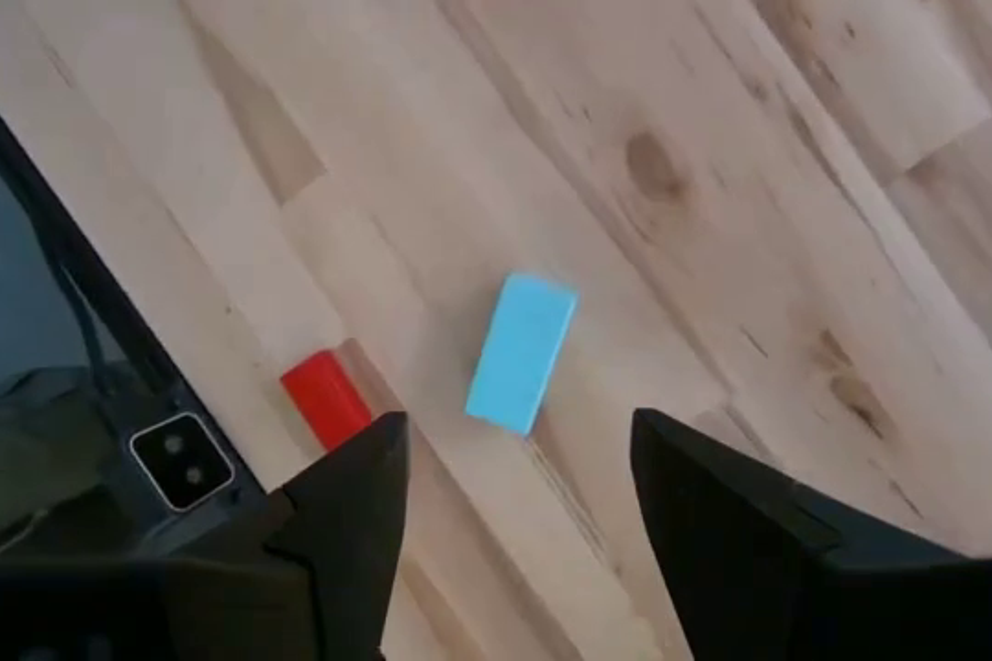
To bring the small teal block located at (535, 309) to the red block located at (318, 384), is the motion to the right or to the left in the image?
Left

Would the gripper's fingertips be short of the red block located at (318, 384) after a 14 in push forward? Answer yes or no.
No

